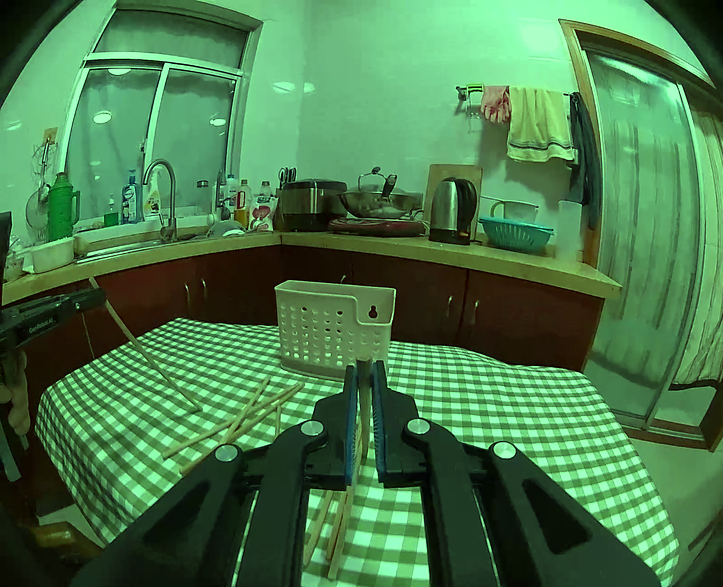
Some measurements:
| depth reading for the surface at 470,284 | 67.9 centimetres. |
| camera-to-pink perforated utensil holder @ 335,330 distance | 41.6 centimetres. |
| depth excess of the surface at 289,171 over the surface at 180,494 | 122.5 centimetres. |
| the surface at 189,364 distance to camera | 44.0 centimetres. |
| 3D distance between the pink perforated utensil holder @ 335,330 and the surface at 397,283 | 41.9 centimetres. |
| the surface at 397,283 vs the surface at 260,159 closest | The surface at 397,283. |
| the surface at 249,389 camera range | 39.7 centimetres. |
